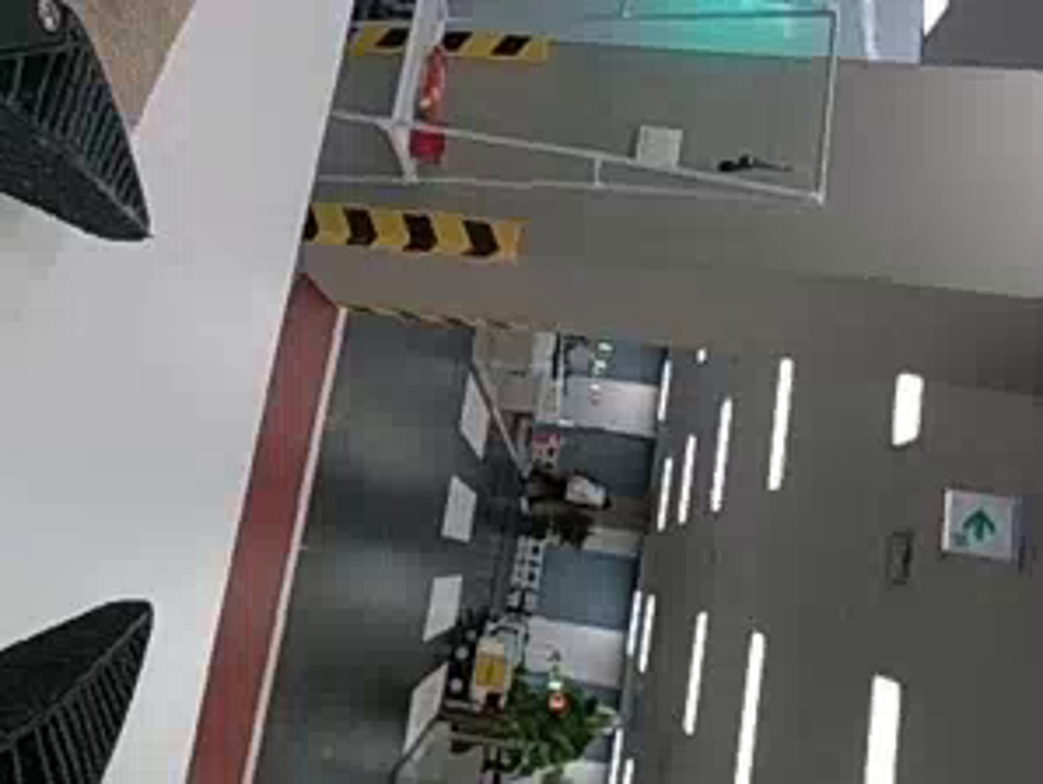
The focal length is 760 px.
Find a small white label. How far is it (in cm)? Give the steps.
Position in the image: (981, 516)
Edge pixels: (978, 554), (986, 495)
Size in the image = √((986 − 978)² + (554 − 495)²) = 60 px
Physical size ≈ 22.0 cm
Depth = focal length × physical size ÷ size in the image = 760 × 22.0 ÷ 60 = 278.7 cm
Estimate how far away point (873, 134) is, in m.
2.146
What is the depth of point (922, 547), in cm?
359.7
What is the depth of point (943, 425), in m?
3.543
